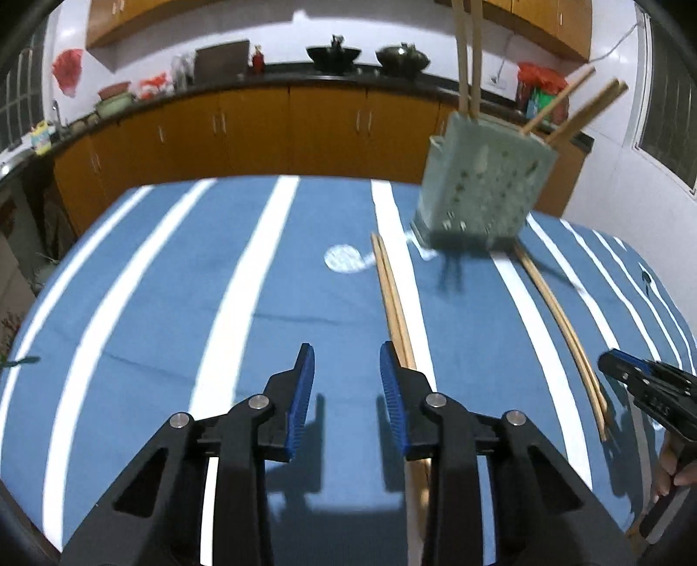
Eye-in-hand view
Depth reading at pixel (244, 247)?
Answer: 25.2 cm
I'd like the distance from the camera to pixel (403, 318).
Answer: 20.2 cm
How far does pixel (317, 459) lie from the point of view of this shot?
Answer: 12.8 cm
